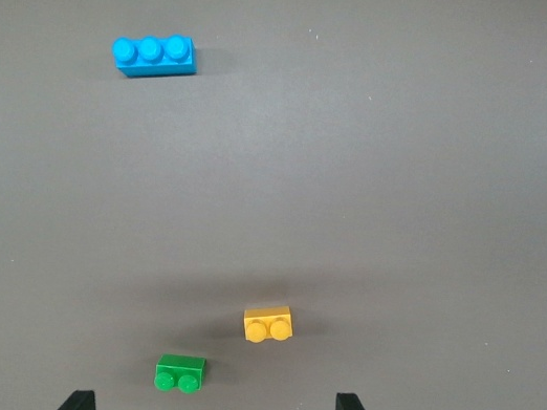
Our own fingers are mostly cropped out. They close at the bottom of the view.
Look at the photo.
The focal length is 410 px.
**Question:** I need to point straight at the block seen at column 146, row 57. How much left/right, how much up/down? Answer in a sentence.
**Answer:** The lateral and vertical move bringing the gripper in line with the block seen at column 146, row 57 is 4.1 inches left and 10.2 inches up.

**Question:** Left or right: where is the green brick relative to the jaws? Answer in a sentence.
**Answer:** With respect to the fingers, the green brick is located on the left.

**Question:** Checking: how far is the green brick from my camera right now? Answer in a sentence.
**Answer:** The range from the camera to the green brick is 20.9 inches.

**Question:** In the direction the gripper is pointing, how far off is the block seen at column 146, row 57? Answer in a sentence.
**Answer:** Depth-wise, along the approach, the block seen at column 146, row 57 lies in front of the fingers by 13.2 inches.

